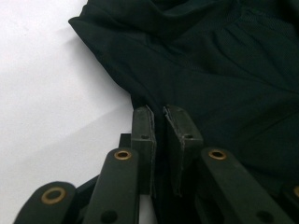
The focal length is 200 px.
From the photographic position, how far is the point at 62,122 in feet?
0.353

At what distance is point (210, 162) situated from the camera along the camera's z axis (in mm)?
66

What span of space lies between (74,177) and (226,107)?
0.268 ft

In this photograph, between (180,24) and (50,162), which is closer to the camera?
(50,162)

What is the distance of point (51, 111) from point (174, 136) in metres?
0.071

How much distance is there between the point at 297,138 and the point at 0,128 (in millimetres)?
149

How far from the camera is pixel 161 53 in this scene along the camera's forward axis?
11.5 centimetres

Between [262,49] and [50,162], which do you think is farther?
[262,49]

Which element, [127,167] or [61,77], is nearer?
[127,167]

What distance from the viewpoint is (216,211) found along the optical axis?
2.50 inches

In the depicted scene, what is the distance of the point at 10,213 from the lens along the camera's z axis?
0.277 feet

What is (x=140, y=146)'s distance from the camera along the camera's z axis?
7.5cm

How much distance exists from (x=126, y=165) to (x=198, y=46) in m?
0.091

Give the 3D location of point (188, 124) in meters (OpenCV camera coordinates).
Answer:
(0.015, 0.005, 0.081)

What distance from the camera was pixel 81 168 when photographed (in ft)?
0.325

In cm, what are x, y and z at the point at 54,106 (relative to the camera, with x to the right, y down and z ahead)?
(-5.3, -0.3, 11.1)

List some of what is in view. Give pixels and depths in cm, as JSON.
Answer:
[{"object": "dark fabric", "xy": [242, 70], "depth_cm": 11.8}]

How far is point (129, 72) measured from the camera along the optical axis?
10.1 cm
